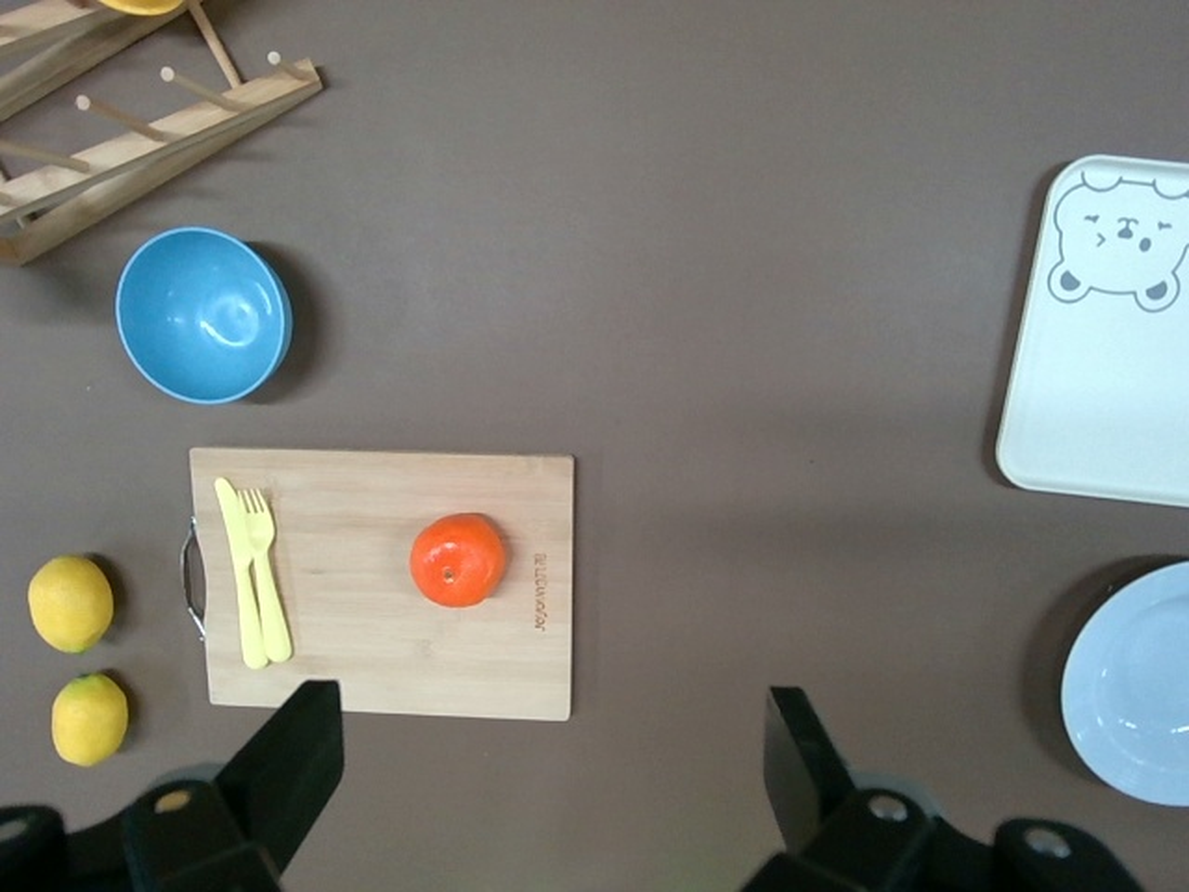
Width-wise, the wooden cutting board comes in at 12.8 inches.
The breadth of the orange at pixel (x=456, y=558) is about 2.9 inches.
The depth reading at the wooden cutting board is 24.3 inches.
